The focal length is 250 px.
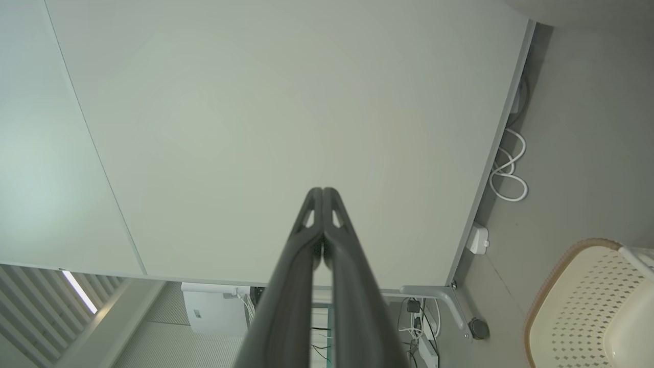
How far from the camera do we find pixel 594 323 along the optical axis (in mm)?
413

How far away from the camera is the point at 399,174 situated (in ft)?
2.414

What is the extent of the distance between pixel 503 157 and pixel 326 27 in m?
0.631

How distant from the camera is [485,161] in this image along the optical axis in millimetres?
707

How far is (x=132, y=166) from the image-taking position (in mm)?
748

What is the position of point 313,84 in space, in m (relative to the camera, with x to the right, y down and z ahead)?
(-0.029, -0.245, 0.628)

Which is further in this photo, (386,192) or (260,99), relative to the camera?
(386,192)

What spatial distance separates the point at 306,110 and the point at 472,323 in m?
0.867

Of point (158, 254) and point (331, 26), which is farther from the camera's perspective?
point (158, 254)

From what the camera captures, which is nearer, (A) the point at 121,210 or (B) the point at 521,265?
(B) the point at 521,265

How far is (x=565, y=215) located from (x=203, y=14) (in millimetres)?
934

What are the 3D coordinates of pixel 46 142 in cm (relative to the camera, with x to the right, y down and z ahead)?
(-85.0, -12.1, 72.1)

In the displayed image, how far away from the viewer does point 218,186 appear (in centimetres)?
77.6

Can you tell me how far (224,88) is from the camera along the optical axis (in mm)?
636

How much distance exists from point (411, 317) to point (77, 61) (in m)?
1.853

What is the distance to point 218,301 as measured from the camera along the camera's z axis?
1.075 meters

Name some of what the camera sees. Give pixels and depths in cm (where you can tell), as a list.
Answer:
- white cord (509,173)
- basket (575,307): 41.0 cm
- big white panel (286,116): 66.8 cm

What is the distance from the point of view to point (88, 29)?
1.865 ft
